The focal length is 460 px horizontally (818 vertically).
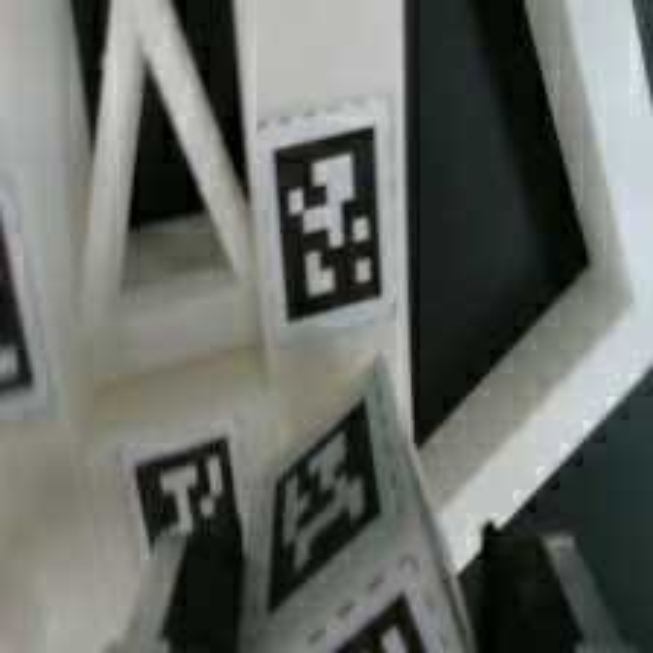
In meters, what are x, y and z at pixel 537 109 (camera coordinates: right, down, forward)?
(0.087, -0.050, 0.195)

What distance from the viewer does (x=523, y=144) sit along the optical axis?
0.647ft

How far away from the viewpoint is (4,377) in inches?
4.29

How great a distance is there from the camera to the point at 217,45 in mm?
177

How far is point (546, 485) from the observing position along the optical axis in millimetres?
235

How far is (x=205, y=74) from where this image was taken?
17.9cm

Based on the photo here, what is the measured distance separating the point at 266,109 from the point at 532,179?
0.445 ft

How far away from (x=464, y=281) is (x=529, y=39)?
61 mm

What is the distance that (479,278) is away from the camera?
0.208 m

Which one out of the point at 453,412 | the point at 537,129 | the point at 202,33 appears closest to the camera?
the point at 202,33

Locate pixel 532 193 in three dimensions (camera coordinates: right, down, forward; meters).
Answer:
(0.088, -0.031, 0.202)

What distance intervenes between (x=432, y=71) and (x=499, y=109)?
31 millimetres

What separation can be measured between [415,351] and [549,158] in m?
0.074

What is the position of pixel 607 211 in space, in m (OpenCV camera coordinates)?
(0.107, -0.024, 0.178)

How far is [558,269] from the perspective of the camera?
0.211 meters

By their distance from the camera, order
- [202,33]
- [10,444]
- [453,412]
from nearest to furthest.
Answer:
1. [10,444]
2. [202,33]
3. [453,412]

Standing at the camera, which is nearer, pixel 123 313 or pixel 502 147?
pixel 123 313

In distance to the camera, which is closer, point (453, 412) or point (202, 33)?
point (202, 33)

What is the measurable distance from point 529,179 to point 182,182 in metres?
0.147

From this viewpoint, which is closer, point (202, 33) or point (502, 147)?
point (202, 33)

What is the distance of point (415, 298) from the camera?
0.679ft

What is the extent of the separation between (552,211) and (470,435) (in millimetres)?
67

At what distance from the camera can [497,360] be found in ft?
0.713
